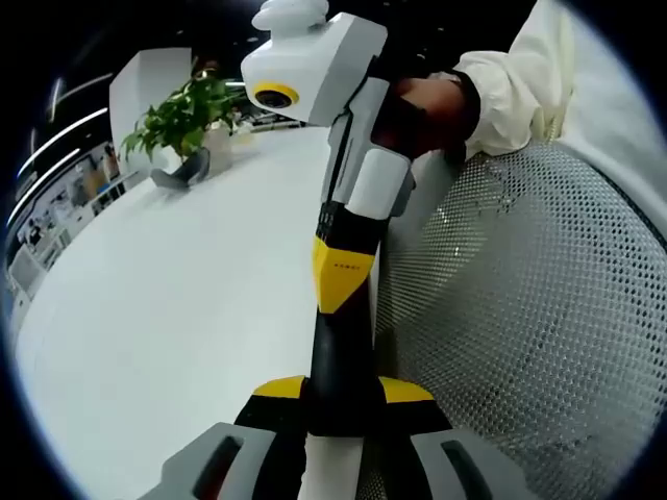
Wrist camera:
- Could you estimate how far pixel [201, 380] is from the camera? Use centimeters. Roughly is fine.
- Approx. 11 cm.
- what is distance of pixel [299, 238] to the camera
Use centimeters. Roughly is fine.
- Approx. 24 cm.
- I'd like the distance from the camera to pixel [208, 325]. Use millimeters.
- Approx. 149 mm.
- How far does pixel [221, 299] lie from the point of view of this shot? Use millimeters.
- Approx. 170 mm.
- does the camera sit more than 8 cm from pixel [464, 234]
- Yes.
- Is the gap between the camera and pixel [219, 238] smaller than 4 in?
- No.
